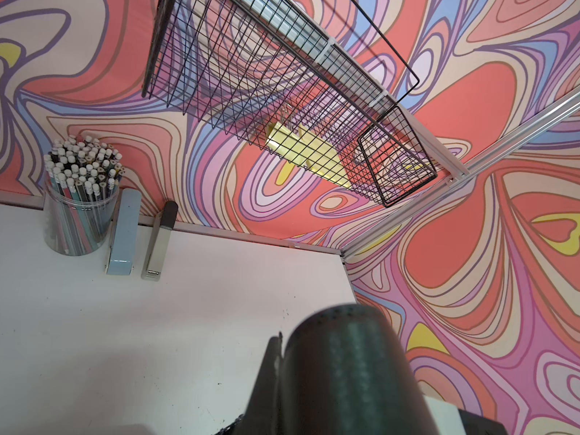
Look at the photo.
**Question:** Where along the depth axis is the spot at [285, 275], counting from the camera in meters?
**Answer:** 0.687

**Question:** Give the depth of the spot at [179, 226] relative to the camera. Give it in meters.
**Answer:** 0.573

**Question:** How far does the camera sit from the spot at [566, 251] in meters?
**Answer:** 0.534

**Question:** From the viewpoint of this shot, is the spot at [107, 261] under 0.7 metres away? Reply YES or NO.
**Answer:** YES

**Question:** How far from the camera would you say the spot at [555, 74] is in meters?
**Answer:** 0.517

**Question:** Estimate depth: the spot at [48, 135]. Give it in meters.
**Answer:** 0.357

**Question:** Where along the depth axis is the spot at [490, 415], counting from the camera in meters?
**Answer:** 0.574

